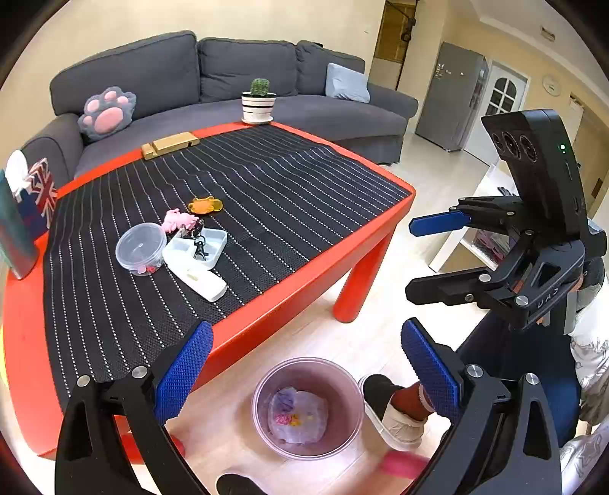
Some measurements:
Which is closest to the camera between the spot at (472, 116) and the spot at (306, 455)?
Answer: The spot at (306, 455).
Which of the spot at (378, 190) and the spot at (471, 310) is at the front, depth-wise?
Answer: The spot at (378, 190).
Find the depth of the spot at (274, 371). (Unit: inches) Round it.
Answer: ~16 inches.
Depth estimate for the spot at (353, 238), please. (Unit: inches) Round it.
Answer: ~11 inches.
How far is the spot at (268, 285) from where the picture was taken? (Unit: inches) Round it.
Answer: ~8 inches.
